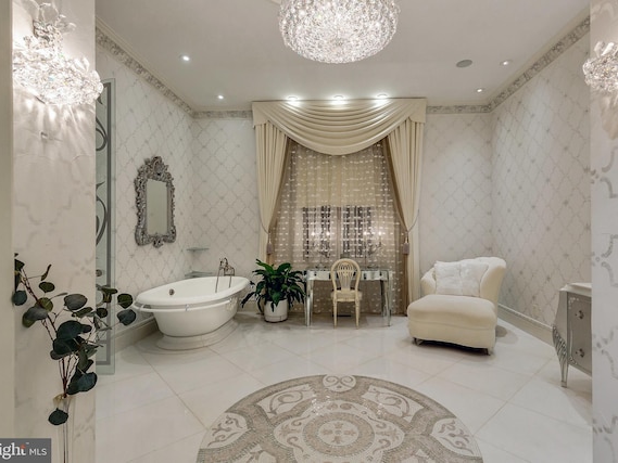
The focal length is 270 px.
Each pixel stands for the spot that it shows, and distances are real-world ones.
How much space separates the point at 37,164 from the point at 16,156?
7 cm

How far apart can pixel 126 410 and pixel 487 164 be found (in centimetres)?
497

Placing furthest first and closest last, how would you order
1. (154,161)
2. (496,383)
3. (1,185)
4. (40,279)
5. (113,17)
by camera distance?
(154,161) → (113,17) → (496,383) → (40,279) → (1,185)

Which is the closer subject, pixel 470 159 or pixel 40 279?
pixel 40 279

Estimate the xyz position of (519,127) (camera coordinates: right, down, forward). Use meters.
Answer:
(2.67, -1.32, 3.28)

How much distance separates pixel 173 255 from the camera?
3.87 meters

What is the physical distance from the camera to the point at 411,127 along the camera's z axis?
396 centimetres

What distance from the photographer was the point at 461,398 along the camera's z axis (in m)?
1.95

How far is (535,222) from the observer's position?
3.04 metres

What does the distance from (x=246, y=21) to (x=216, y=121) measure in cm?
204

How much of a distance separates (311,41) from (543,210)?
9.95 feet

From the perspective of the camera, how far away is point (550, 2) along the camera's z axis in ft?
7.29

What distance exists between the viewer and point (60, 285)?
1.07 meters

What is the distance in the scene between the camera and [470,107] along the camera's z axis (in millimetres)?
3976

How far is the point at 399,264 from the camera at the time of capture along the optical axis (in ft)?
13.4

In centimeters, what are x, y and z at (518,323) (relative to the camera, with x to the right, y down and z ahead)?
(264, 116, 327)

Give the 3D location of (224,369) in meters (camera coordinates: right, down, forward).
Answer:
(-0.76, 1.26, 2.53)

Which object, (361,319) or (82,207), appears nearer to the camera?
(82,207)

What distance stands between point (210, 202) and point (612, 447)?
4542 millimetres

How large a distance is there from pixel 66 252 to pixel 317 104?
3.70 meters

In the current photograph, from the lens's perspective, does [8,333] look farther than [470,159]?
No

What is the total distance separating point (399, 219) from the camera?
406cm

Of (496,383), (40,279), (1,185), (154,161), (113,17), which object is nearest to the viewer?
(1,185)
